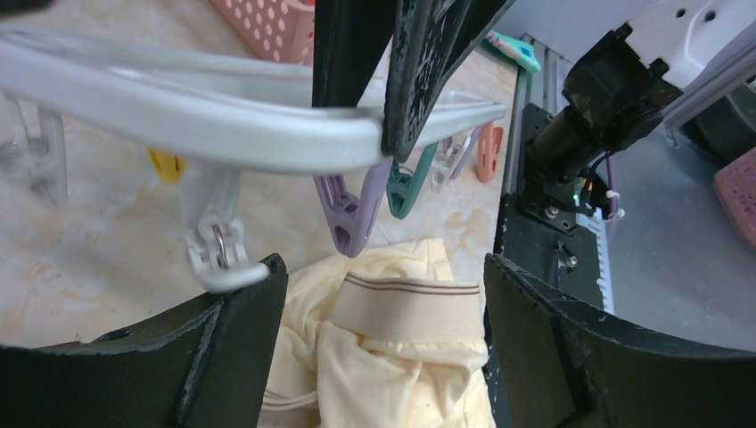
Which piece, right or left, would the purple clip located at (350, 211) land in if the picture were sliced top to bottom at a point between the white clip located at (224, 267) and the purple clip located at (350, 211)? right
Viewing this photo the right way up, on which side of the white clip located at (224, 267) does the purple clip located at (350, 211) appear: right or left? right
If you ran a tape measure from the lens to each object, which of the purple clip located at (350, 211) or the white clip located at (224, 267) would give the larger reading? the purple clip
